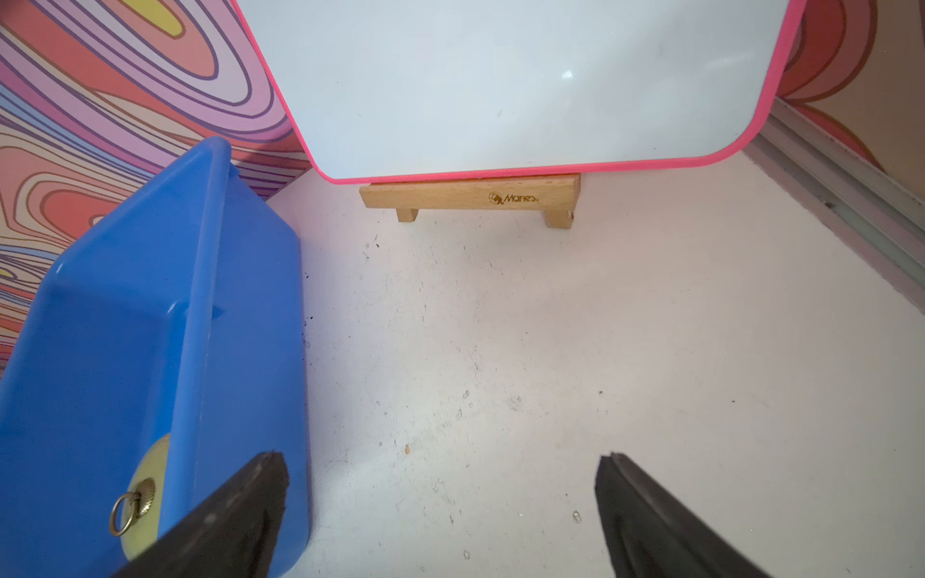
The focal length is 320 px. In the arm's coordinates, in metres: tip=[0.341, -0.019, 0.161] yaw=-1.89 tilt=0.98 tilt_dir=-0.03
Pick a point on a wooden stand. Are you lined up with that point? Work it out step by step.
Wooden stand: at (525, 193)
Spot straight below the gripper: (536, 465)
Offset right in the picture ≈ 0.020 m (as if seen from straight overhead; perspective puts the point's pixel left of the landing spot)
Offset up in the picture ≈ 0.165 m
Picture right, in the arm's axes = (cos(yaw), sin(yaw)) = (cos(-1.89), sin(-1.89)) = (-0.314, -0.949)
Picture up, in the arm's axes = (-sin(yaw), cos(yaw)) = (0.949, -0.314)
Move = offset right × picture right + offset up × picture up = 0.020 × (-0.314, -0.949) + 0.165 × (0.949, -0.314) = (0.150, -0.071) m
New position = tip + move = (0.341, -0.019) + (0.150, -0.071) = (0.491, -0.090) m
Distance to move = √(0.150² + (-0.071)²) = 0.166 m
Lined up (within 0.02 m)? 0.166 ≥ 0.02, so no
